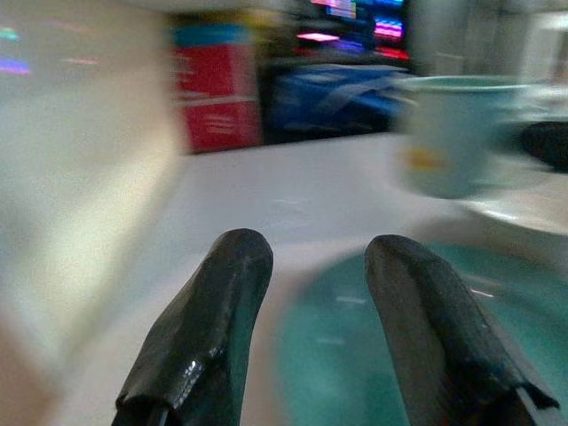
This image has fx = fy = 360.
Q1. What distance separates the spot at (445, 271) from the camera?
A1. 7.2 cm

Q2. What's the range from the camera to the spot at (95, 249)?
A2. 31.8 cm

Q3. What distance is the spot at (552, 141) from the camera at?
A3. 21.0 cm

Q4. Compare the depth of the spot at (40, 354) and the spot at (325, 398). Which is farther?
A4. the spot at (40, 354)

